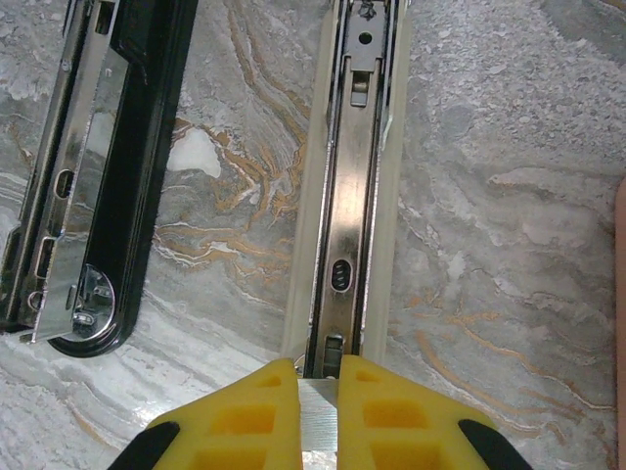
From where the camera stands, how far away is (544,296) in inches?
5.17

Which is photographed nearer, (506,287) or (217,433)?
(217,433)

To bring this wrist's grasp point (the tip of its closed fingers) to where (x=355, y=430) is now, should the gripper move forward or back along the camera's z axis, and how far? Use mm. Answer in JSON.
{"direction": "back", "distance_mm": 32}

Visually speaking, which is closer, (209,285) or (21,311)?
(21,311)

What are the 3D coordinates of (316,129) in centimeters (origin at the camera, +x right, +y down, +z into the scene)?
(0.1, -3.7, 13.3)

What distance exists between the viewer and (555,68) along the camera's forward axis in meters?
0.134

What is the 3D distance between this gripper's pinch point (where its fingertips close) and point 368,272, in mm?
32

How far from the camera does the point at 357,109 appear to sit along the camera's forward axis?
111 millimetres

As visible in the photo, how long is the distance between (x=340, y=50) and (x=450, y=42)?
0.052 metres

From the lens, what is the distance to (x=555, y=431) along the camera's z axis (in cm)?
12.9

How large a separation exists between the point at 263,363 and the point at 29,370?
0.094 metres

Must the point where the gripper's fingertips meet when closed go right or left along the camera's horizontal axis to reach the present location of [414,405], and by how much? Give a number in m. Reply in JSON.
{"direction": "right", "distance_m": 0.018}

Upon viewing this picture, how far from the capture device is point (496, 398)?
0.132 metres

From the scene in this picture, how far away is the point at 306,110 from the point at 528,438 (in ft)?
0.458

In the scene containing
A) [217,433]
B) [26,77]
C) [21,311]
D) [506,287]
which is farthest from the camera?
[26,77]

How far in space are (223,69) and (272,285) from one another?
8.4 centimetres

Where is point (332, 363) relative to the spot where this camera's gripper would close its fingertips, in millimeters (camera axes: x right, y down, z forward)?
(4, 0, 12)

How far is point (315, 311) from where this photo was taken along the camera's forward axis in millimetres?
107

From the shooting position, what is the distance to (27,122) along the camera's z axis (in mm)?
153

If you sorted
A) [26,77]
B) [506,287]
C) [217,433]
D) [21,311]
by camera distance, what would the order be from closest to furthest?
[217,433] → [21,311] → [506,287] → [26,77]

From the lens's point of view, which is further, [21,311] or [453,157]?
[453,157]

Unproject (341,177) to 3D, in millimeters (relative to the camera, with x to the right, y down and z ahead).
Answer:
(8, -17, 110)

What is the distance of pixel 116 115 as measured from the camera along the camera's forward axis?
0.426 feet

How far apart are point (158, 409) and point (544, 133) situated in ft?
0.568

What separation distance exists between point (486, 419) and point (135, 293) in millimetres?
125

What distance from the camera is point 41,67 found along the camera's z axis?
6.03 inches

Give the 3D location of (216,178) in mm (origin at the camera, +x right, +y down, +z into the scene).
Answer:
(-37, -21, 144)
